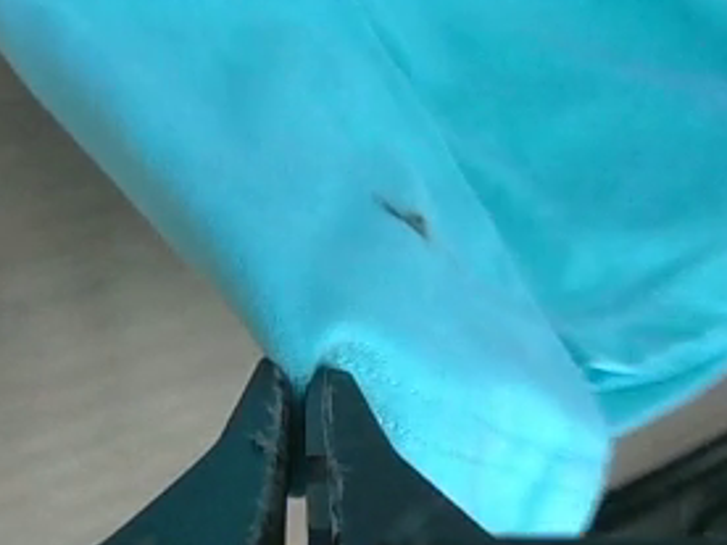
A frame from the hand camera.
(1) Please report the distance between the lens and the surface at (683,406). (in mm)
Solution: About 400 millimetres.
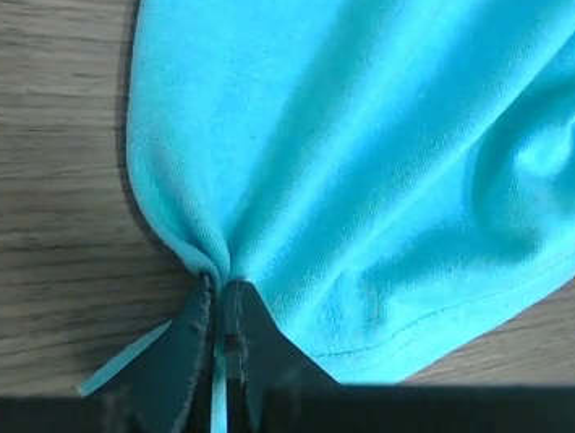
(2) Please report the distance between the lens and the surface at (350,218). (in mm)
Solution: About 158 millimetres.
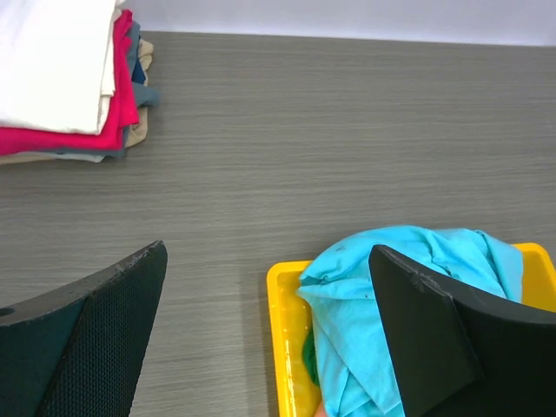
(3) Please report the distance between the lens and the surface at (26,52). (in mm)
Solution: About 400 millimetres.
